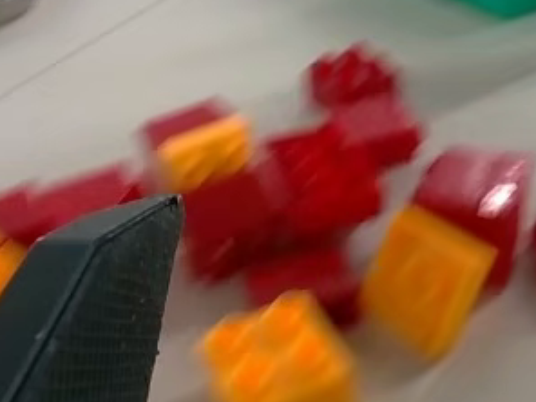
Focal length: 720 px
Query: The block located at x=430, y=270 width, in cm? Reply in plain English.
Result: Width-wise, the block located at x=430, y=270 comes in at 3.1 centimeters.
